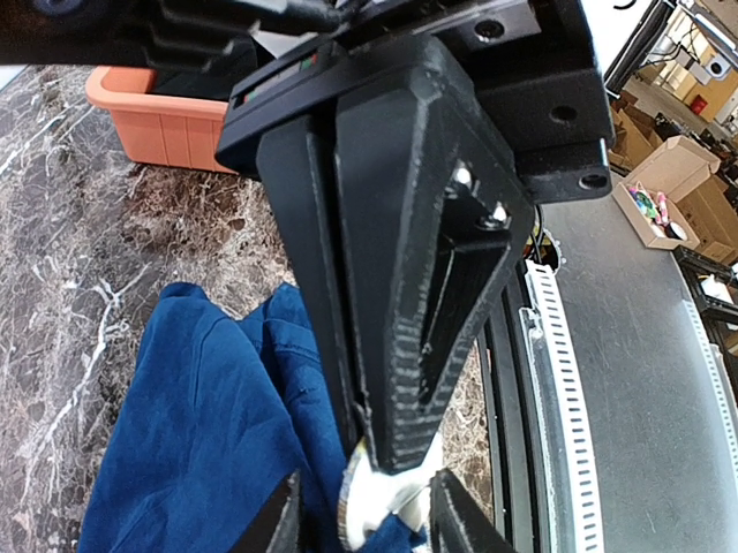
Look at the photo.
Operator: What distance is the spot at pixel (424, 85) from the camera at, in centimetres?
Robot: 6.2
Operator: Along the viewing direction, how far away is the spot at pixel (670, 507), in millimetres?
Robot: 299
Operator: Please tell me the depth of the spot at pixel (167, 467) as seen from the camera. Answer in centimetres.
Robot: 20.1
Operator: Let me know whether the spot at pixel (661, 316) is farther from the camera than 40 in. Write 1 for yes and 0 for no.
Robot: 0
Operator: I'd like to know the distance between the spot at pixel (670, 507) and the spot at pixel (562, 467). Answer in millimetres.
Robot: 187
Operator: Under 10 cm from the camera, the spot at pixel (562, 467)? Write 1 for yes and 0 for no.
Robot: 0
